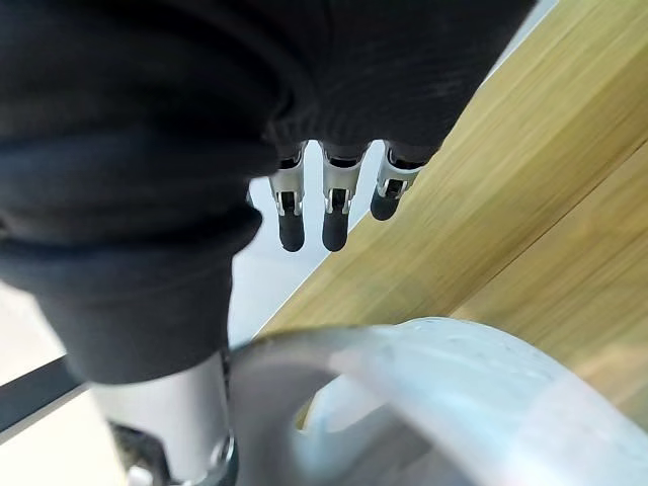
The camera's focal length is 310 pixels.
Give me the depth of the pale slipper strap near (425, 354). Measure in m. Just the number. 0.088
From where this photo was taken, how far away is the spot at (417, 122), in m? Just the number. 0.076
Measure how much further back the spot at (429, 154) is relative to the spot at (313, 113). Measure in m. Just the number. 0.035
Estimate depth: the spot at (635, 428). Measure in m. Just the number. 0.086
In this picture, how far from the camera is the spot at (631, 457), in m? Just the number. 0.079
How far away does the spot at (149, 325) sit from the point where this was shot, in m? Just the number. 0.051
